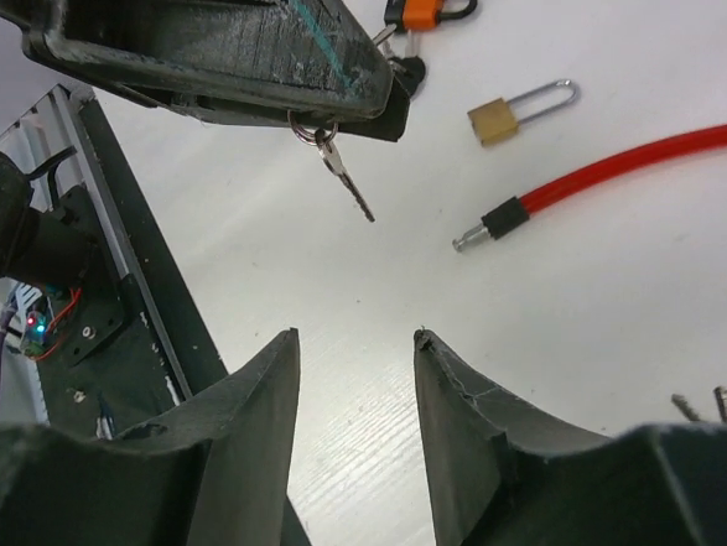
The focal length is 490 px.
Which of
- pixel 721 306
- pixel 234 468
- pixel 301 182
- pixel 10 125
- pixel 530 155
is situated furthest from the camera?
pixel 10 125

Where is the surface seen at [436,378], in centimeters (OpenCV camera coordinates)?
(1.6, 2.3, 10.6)

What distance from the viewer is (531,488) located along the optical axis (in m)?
0.050

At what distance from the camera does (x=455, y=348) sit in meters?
0.292

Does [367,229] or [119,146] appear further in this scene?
[119,146]

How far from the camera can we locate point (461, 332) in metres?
0.294

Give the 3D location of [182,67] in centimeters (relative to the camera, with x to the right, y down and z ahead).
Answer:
(-4.4, -5.1, 11.9)

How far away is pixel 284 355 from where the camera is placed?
0.119 m

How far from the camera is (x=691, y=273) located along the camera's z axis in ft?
0.847

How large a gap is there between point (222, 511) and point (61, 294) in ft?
1.453

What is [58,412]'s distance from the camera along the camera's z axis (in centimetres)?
39.1

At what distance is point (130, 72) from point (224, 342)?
10.55 inches

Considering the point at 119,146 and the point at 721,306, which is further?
the point at 119,146

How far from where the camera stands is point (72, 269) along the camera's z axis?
1.384ft

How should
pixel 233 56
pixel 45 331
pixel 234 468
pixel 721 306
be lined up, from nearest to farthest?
pixel 234 468 → pixel 233 56 → pixel 721 306 → pixel 45 331

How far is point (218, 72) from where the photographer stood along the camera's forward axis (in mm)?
119

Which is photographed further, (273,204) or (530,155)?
(273,204)

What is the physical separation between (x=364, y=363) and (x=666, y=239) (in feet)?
0.626

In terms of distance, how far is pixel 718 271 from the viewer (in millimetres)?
253

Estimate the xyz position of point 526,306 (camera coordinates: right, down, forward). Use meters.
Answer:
(0.097, 0.020, 0.285)

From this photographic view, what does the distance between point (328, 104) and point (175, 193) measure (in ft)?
1.232

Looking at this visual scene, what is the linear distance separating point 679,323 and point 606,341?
37 mm

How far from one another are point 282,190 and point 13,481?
37.7cm
